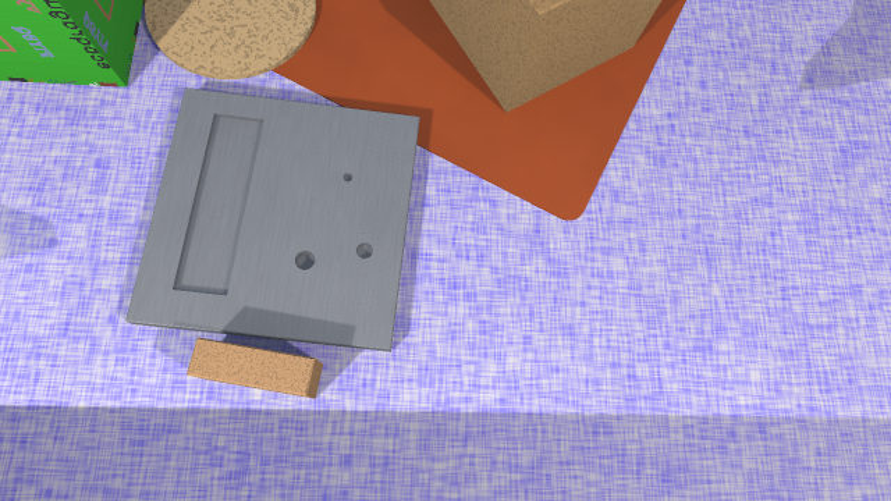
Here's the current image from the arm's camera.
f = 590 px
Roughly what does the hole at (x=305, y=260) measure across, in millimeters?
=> 10
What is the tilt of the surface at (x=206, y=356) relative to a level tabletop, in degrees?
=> 0
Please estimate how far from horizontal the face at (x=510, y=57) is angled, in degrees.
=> 90
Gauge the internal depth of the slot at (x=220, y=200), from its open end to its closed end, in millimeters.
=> 4
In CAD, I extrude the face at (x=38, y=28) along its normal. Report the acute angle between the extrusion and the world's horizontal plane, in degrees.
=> 0
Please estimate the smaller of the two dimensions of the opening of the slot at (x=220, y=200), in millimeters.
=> 27
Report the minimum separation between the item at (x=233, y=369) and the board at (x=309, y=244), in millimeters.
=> 6
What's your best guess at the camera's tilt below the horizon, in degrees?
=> 73
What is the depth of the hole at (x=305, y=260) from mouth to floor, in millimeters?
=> 7
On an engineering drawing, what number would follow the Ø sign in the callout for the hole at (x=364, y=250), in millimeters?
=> 9
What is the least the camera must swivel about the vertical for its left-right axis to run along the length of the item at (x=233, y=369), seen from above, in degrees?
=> 10
